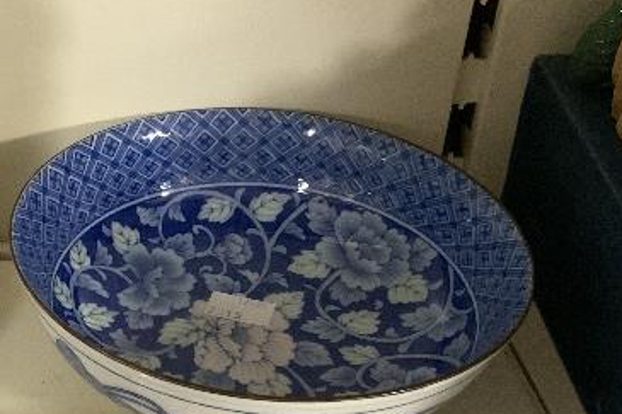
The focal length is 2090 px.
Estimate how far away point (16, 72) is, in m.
1.01
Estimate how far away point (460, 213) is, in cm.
98.0
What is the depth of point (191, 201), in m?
1.02
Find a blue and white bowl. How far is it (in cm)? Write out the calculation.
Location: (268, 275)
Endpoints: (12, 244), (529, 300)
Apparent size = √((529 − 12)² + (300 − 244)²) = 520 px
Physical size ≈ 24.5 cm
Depth = focal length × physical size ÷ apparent size = 2090 × 24.5 ÷ 520 = 98.5 cm
